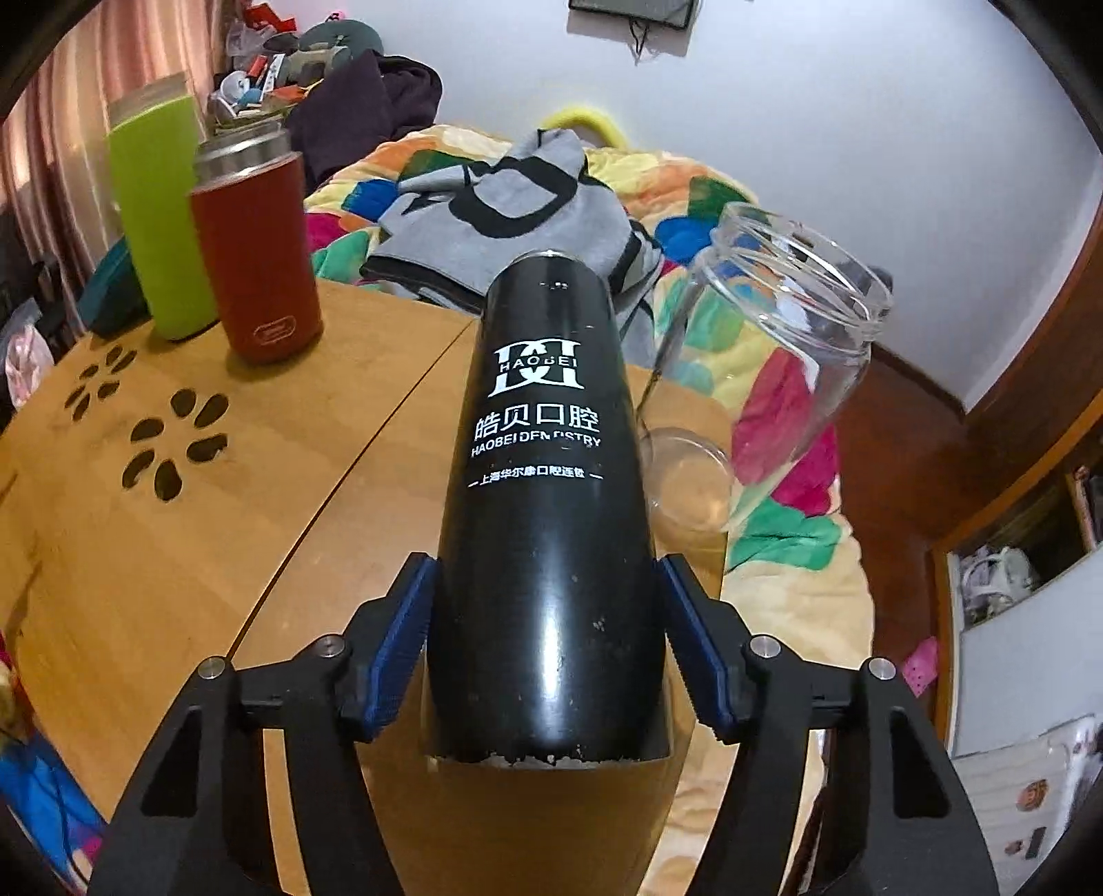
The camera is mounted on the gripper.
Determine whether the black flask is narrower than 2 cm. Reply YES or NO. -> NO.
